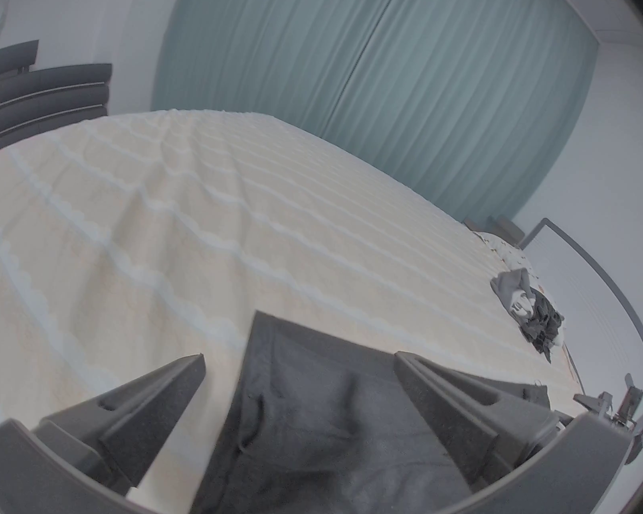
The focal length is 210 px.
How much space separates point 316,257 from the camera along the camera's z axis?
0.244 m

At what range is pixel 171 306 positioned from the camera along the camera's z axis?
0.386 feet

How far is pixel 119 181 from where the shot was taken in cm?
16.7

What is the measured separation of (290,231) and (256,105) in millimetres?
1552

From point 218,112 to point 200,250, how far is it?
78.1cm

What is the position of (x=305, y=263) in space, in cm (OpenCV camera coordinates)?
(-1.7, 0.7, 22.6)

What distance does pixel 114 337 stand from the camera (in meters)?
0.082

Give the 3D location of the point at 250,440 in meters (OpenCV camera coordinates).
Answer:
(-0.034, 0.095, 0.080)

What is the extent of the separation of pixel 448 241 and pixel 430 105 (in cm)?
112.1

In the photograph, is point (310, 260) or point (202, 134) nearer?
point (310, 260)

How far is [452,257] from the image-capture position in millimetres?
538

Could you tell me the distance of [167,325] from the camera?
109 mm

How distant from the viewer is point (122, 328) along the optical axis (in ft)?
0.289

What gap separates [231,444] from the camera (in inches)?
2.97

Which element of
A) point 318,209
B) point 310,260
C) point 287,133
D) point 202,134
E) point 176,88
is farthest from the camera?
point 176,88

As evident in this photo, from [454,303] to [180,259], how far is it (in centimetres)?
40.7

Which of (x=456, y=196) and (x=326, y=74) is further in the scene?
(x=456, y=196)

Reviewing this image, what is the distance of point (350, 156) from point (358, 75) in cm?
66.4

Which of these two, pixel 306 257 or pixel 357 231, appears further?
pixel 357 231

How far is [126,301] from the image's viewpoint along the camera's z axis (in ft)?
0.326

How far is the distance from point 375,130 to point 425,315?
1.420 m

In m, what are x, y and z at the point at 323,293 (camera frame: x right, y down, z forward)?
(0.002, 0.037, 0.206)

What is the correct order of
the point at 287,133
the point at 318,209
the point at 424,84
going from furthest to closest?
the point at 424,84 → the point at 287,133 → the point at 318,209
